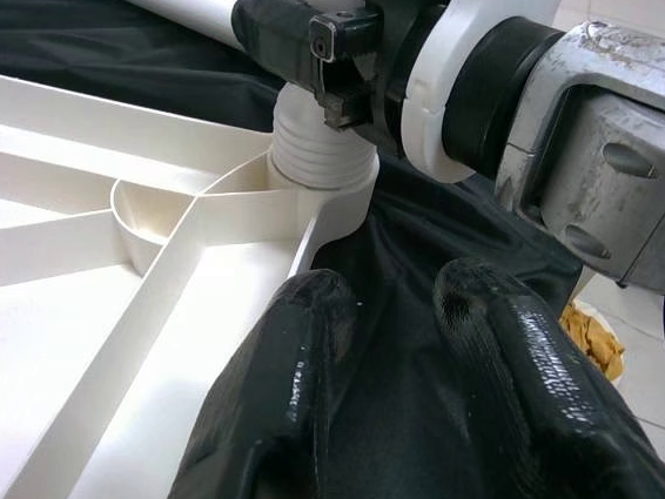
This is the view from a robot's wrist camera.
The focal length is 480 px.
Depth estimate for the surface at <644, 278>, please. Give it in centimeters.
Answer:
The surface at <644, 278> appears at a camera distance of 10.5 cm.
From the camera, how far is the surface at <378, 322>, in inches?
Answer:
From where the picture was taken, the surface at <378, 322> is about 7.9 in away.
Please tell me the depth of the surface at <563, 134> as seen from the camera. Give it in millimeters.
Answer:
From the lens, the surface at <563, 134> is about 111 mm away.
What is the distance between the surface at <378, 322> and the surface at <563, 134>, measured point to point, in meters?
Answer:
The direct distance between the surface at <378, 322> and the surface at <563, 134> works out to 0.112 m.
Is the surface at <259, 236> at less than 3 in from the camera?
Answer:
No
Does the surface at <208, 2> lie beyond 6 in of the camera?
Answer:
Yes
